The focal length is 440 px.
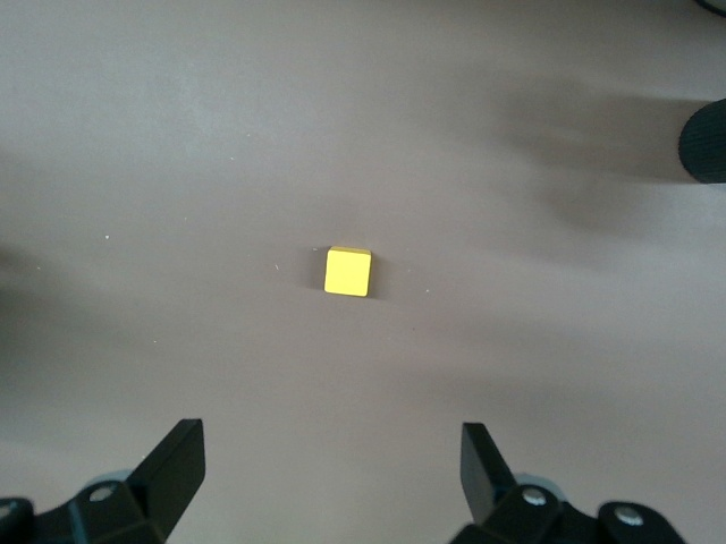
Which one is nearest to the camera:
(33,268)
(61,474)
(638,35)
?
(638,35)

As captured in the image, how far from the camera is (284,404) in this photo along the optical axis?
1.946 ft

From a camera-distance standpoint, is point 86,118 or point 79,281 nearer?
point 86,118

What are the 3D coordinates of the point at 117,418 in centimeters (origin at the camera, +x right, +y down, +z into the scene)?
(-34.3, 20.1, 60.2)

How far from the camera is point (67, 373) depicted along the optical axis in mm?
591

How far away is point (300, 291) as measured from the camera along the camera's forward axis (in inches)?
22.26

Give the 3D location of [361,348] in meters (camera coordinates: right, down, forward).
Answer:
(-0.006, 0.098, 0.577)

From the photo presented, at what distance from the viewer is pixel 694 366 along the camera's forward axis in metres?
0.57

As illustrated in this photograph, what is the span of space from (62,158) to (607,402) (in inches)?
30.35

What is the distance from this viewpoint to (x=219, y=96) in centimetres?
52.6

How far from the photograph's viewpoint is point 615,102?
0.52m

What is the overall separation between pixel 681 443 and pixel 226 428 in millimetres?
622

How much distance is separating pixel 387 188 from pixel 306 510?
46.3 centimetres

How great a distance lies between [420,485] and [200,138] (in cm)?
54.5

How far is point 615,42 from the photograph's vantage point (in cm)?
50.7

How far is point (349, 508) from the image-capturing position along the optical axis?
2.031 feet

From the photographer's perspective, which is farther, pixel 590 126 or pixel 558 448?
pixel 558 448
